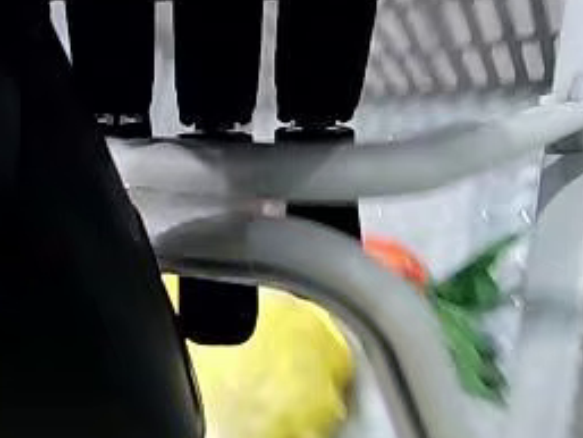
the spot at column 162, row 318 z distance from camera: 3.2 inches
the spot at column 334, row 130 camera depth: 4.7 inches
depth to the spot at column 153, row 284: 3.1 inches
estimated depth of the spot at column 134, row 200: 4.2 inches
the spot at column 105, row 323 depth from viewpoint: 2.8 inches
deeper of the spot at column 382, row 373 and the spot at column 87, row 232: The spot at column 382, row 373
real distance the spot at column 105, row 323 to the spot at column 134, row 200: 1.6 inches
